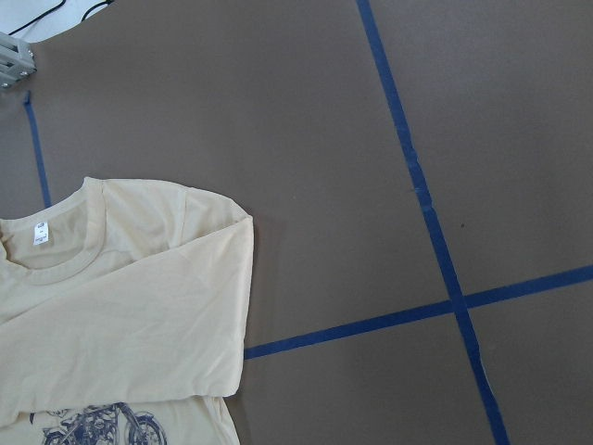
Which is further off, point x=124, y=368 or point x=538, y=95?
point x=124, y=368
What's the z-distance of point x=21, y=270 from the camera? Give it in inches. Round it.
20 inches
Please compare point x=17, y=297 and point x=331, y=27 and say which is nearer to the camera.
point x=331, y=27
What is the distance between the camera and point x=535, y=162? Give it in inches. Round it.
13 inches
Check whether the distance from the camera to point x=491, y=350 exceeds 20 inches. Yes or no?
no
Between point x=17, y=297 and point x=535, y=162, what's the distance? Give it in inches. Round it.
22 inches
